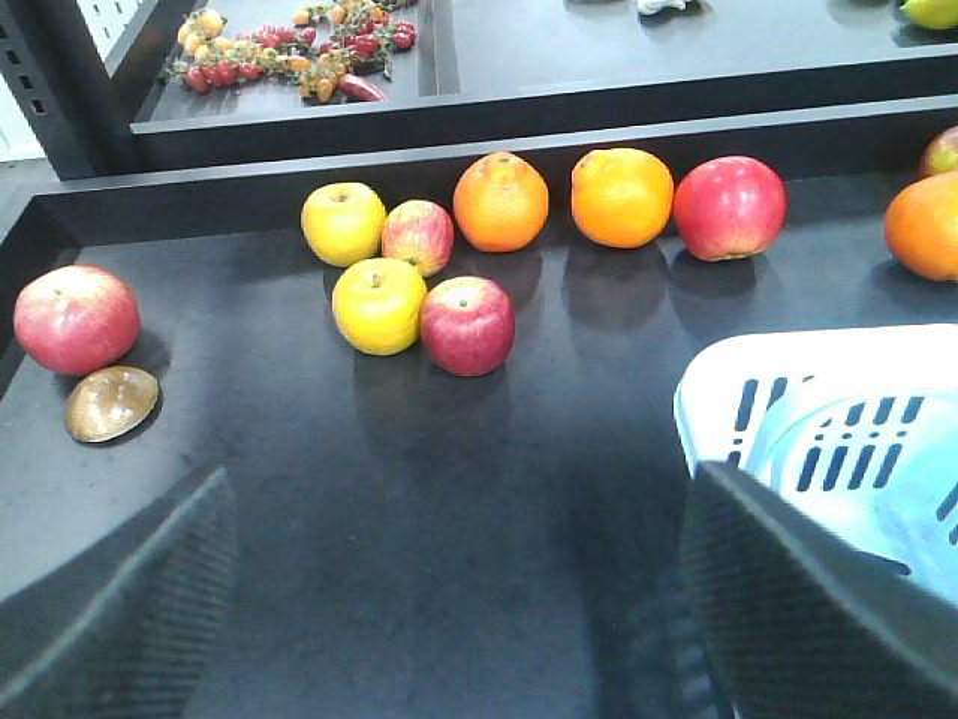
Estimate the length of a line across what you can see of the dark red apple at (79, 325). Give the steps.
True size ≈ 9.0 cm
Endpoints: (52, 270), (101, 368)
Size in pixels = sqrt((101 - 52)^2 + (368 - 270)^2) = 110 px
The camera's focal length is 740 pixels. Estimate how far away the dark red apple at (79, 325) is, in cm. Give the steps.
Depth = focal length * true size / size in pixels = 740 * 9.0 / 110 = 60.5 cm
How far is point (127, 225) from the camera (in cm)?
77.1
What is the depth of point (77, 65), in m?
0.707
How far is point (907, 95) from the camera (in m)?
0.826
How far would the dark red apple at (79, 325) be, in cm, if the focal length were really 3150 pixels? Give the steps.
Depth = focal length * true size / size in pixels = 3150 * 9.0 / 110 = 257.7 cm
